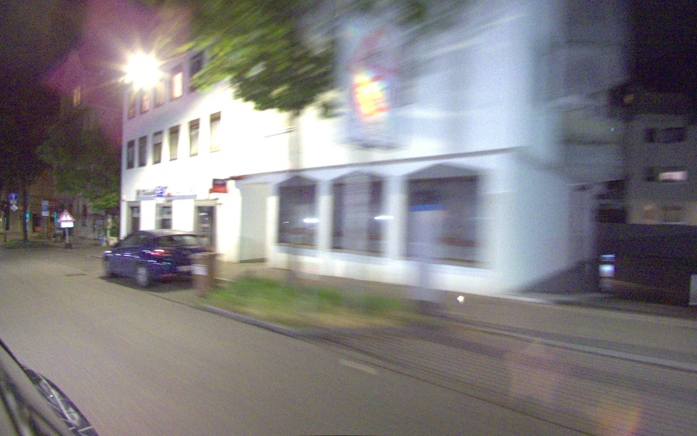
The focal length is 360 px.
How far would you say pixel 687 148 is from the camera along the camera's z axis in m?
25.1

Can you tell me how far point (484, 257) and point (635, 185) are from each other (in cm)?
2609

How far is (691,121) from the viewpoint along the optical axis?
24769mm

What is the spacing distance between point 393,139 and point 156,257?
6.55m

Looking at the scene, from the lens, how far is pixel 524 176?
799 cm

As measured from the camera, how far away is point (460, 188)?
26.0 ft

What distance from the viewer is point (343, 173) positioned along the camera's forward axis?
33.3 ft

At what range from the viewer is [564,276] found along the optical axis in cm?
1147

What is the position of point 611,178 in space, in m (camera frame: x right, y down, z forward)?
(8.12, -1.14, 10.97)

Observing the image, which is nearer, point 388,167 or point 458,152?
point 458,152

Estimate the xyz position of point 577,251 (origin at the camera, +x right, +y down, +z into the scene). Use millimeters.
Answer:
(8249, 1193, 12758)

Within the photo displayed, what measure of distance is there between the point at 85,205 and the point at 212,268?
25.4 metres

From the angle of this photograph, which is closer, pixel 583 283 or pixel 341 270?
pixel 341 270

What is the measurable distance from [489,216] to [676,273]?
930 inches

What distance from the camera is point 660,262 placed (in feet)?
76.5

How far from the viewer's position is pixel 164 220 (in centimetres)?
1820

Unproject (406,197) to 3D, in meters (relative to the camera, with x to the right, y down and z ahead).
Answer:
(1.54, -0.47, 8.78)

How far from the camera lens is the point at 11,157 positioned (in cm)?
2415

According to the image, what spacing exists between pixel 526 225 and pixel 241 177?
9.00m

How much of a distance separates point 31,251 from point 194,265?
2333cm

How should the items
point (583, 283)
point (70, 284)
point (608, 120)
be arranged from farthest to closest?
point (583, 283) → point (70, 284) → point (608, 120)

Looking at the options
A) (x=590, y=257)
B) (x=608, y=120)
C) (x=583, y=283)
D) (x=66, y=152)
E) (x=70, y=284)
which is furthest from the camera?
(x=66, y=152)

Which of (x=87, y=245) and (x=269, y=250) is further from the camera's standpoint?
(x=87, y=245)
